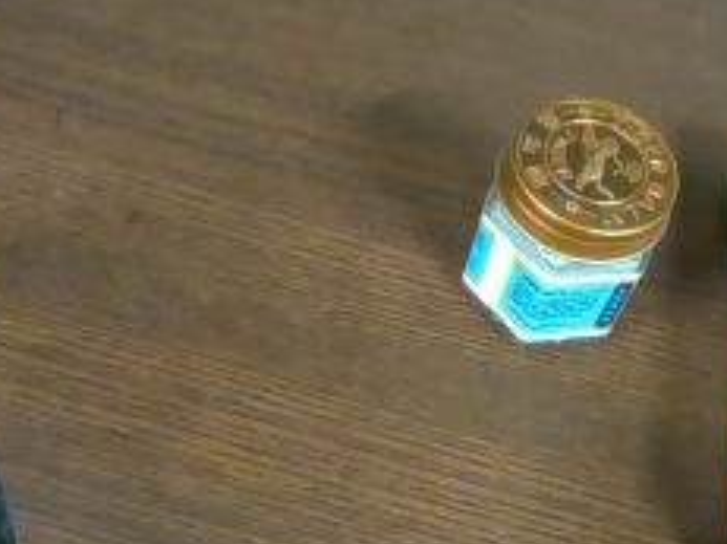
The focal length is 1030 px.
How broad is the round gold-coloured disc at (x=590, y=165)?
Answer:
around 3.8 cm
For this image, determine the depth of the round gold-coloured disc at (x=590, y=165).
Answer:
around 22.5 cm
